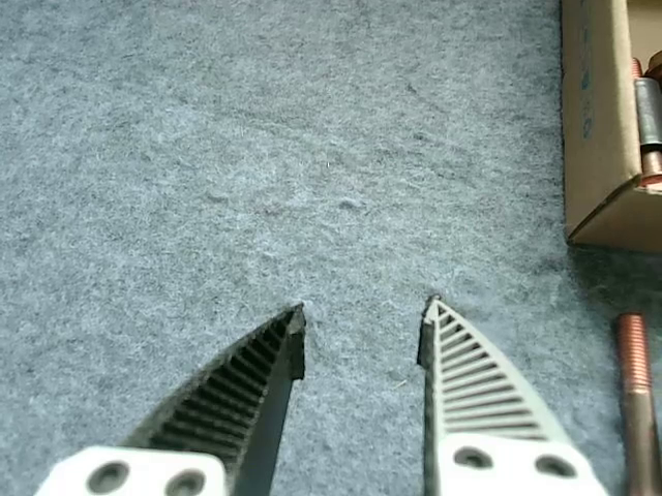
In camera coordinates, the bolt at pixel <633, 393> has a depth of 0.16 m.
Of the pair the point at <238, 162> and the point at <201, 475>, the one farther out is the point at <238, 162>.
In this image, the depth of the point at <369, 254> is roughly 0.20 m.
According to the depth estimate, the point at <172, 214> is 0.21 m from the camera.
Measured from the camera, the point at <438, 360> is 0.10 m away.
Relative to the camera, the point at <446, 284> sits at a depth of 0.19 m.
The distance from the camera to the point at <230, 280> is 0.20 m.
